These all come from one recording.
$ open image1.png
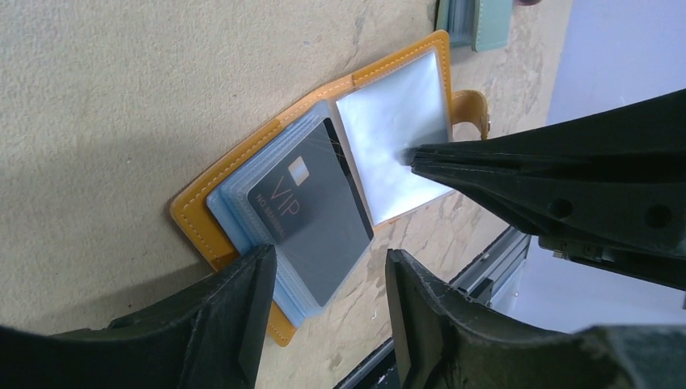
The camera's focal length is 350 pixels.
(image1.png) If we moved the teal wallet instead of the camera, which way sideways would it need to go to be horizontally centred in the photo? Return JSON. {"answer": "left"}
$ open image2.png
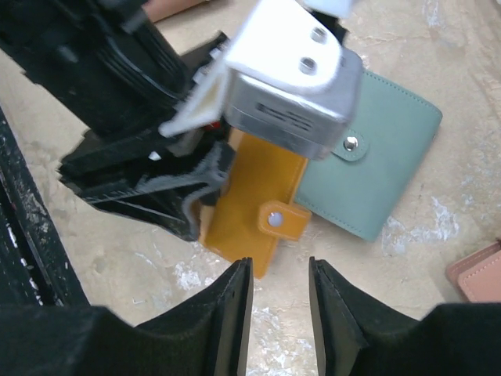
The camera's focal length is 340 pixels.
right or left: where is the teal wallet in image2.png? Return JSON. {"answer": "right"}
